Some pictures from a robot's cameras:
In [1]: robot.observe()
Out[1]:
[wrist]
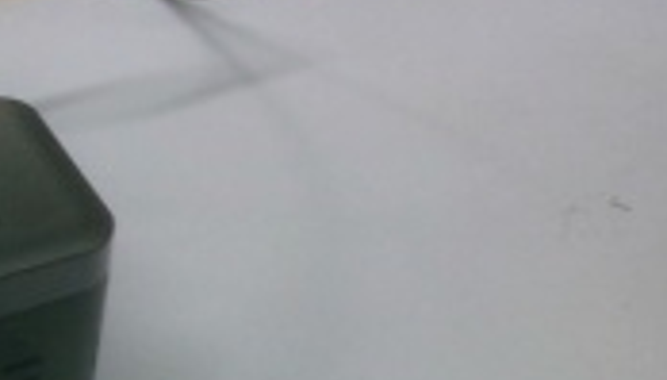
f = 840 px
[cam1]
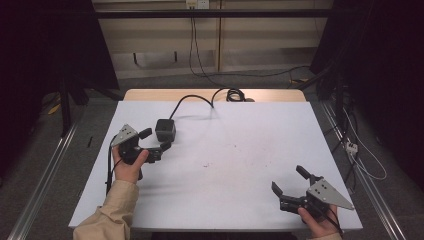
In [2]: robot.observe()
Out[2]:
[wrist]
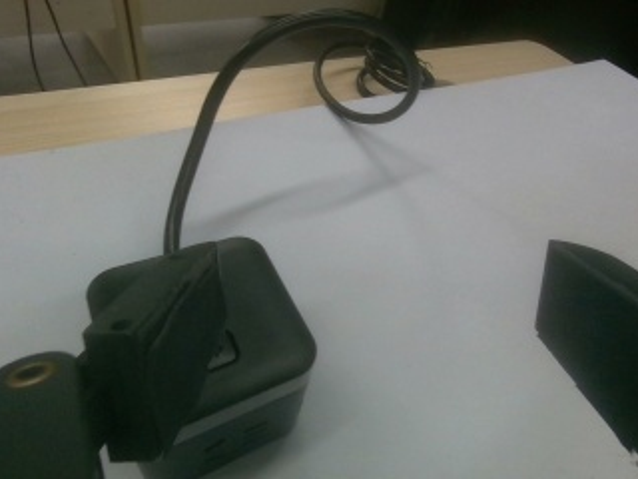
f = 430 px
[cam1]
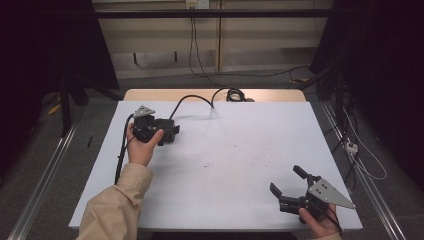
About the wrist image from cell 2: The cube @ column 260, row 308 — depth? 14.3 cm.
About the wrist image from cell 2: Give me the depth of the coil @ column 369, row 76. 41.6 cm.
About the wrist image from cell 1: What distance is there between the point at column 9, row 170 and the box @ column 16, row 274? 3.0 cm.
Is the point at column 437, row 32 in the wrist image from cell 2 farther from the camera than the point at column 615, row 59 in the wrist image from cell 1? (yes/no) Yes.
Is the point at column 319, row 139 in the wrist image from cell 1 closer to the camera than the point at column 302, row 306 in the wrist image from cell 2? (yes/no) No.
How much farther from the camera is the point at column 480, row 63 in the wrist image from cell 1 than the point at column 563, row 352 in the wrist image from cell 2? 32.5 cm.
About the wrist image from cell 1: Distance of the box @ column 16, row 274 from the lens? 15.9 cm.
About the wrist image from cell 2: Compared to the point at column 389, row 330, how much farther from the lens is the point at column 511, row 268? 4.1 cm.
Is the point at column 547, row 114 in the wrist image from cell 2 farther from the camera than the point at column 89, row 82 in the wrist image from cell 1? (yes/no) Yes.
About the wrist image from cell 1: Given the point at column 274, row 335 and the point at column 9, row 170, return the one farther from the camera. The point at column 274, row 335.
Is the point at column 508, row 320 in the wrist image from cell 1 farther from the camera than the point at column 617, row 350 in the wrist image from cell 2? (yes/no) Yes.
